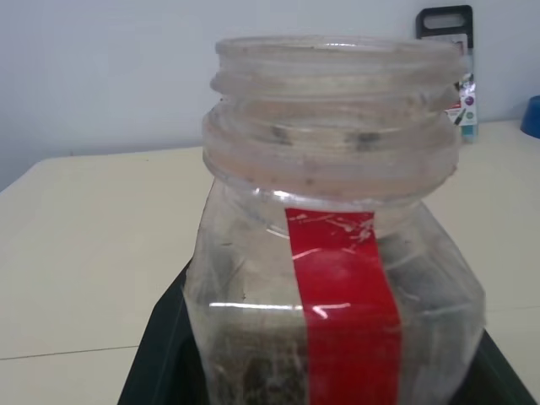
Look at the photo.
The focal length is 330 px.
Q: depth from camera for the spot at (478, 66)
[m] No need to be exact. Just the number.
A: 0.59
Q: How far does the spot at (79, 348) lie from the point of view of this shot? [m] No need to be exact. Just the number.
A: 0.25
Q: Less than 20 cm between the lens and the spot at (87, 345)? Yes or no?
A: no
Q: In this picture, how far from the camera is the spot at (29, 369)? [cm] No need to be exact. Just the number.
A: 23
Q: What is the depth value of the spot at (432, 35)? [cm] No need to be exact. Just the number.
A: 52
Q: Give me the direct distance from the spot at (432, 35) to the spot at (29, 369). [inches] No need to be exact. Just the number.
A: 25
